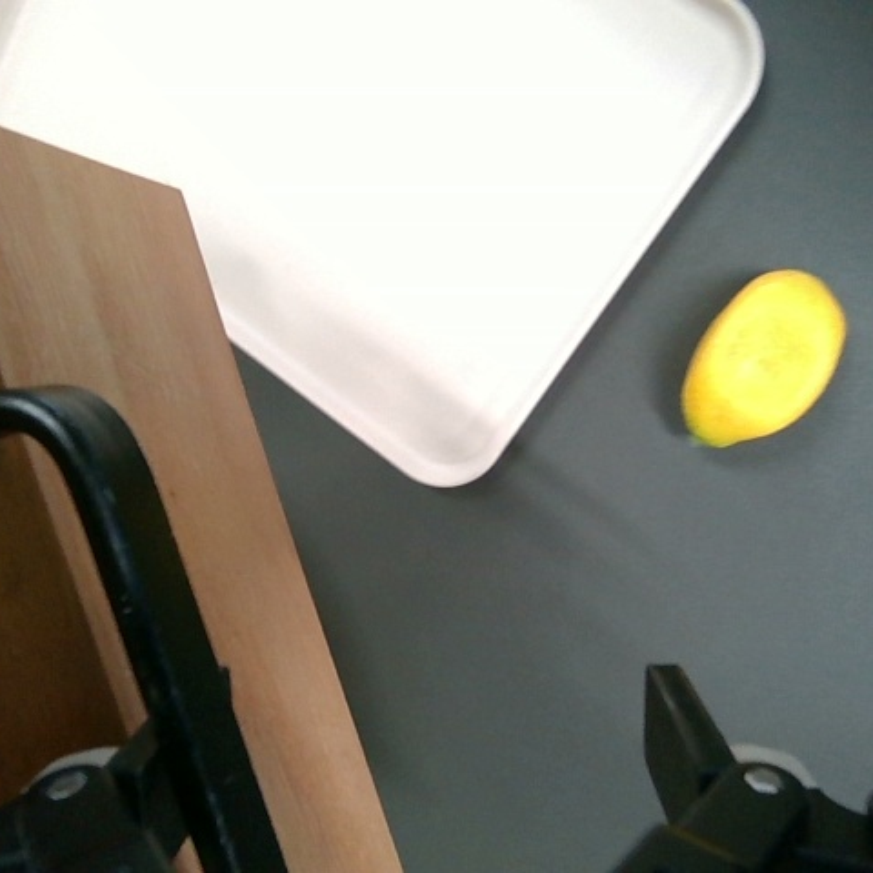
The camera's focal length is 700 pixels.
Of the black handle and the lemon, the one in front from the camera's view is the black handle.
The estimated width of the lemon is 6 cm.
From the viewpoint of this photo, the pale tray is 36 cm away.
